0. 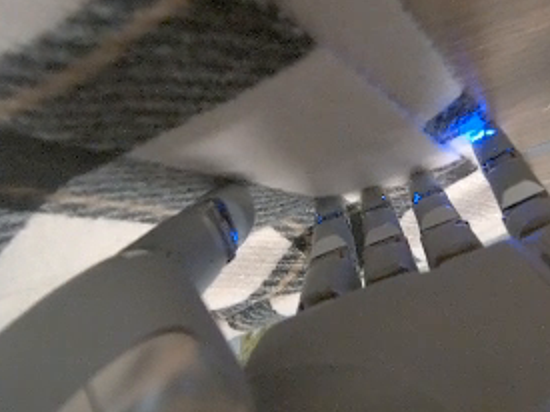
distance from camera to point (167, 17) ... 0.085 m
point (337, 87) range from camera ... 0.117 m
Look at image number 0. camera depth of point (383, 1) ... 0.092 m
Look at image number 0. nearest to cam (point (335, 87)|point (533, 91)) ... point (335, 87)
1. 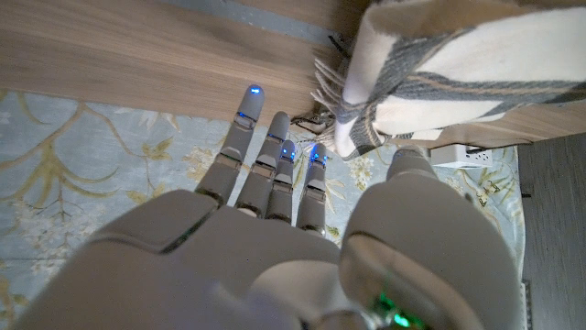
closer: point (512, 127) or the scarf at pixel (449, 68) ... the scarf at pixel (449, 68)
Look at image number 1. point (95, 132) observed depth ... 0.355 m
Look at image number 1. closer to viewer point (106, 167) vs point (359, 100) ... point (359, 100)
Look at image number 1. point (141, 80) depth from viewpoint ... 0.277 m
